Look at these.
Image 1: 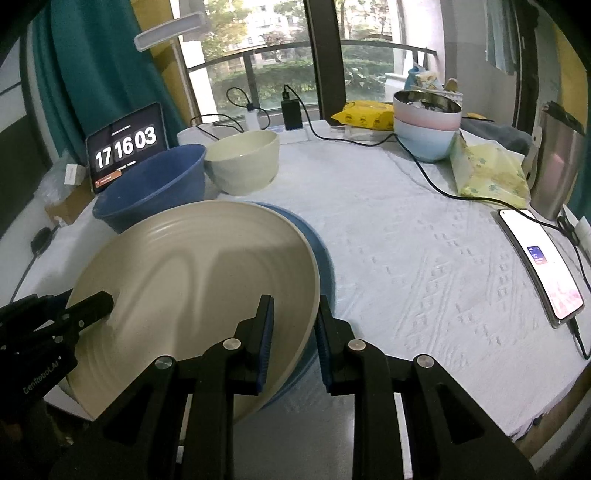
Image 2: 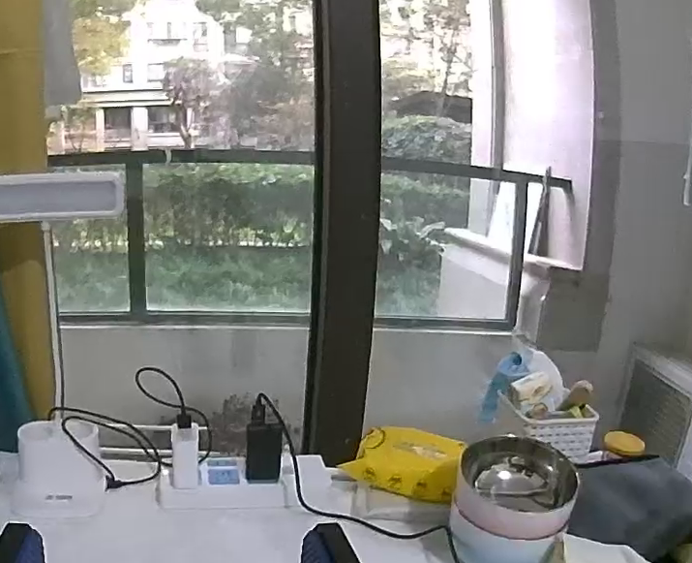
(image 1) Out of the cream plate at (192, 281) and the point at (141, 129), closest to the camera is the cream plate at (192, 281).
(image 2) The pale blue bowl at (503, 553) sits 473 millimetres from the camera.
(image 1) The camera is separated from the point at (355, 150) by 377 millimetres.
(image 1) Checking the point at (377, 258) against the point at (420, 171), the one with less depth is the point at (377, 258).
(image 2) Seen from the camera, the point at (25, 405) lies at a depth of 601 millimetres.
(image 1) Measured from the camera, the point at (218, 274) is 166 millimetres away.
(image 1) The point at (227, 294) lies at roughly 154 millimetres from the camera.
